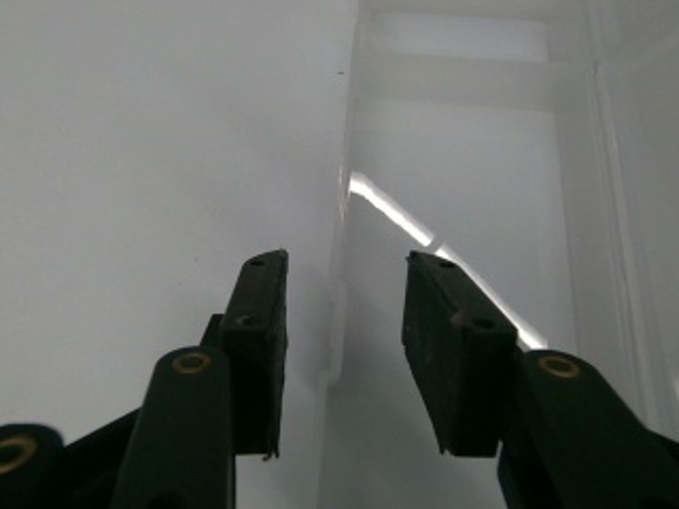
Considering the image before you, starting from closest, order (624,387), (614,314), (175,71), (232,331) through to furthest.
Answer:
(232,331) < (624,387) < (614,314) < (175,71)

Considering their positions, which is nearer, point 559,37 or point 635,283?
point 635,283

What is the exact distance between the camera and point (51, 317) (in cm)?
12.9

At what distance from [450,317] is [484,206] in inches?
3.16

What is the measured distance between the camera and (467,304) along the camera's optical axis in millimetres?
78

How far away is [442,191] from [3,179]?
0.145 m

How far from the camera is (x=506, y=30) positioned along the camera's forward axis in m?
0.174

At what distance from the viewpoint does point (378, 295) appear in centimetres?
13.6

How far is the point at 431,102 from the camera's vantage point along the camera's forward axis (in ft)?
0.527

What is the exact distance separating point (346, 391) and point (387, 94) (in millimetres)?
101

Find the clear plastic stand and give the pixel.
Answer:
[457, 158]

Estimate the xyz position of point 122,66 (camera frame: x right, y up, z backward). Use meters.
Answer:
(-0.080, 0.070, -0.164)

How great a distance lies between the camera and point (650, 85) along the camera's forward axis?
16.6 centimetres

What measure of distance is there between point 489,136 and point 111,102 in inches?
5.17

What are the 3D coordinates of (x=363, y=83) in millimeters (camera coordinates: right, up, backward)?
(8, 60, -163)

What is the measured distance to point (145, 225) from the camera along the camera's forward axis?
141 mm

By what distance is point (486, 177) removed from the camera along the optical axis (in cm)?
15.1

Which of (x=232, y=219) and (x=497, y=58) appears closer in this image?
(x=232, y=219)
